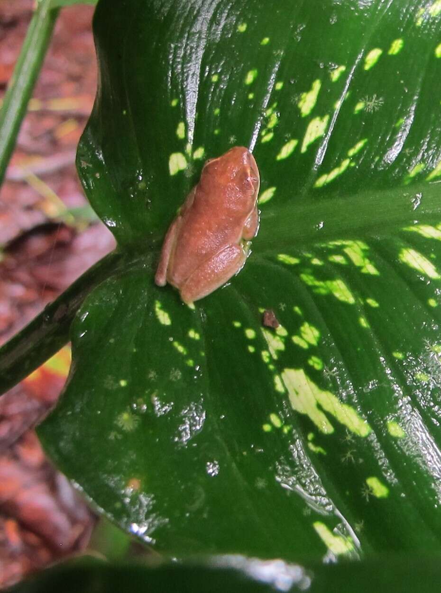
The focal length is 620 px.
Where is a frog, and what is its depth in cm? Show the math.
Location: (212, 228)
Edge pixels: (181, 298), (247, 149)
Size in the image = √((247 − 181)² + (298 − 149)²) = 163 px
Physical size ≈ 2.6 cm
Depth = focal length × physical size / size in the image = 620 × 2.6 / 163 = 9.9 cm
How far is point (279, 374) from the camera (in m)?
0.089
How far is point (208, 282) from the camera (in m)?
0.095
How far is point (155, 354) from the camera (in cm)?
9.0
